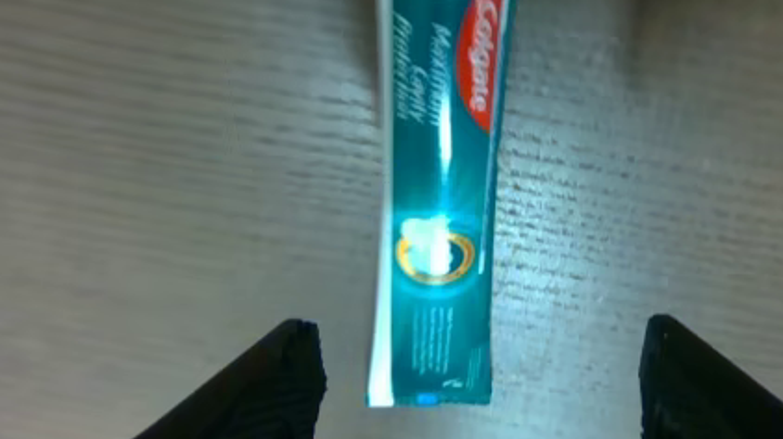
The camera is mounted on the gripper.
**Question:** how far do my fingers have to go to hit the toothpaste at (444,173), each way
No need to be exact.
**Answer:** Left: 0 centimetres, up: 2 centimetres and forward: 2 centimetres

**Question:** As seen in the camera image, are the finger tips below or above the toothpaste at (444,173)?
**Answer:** Below

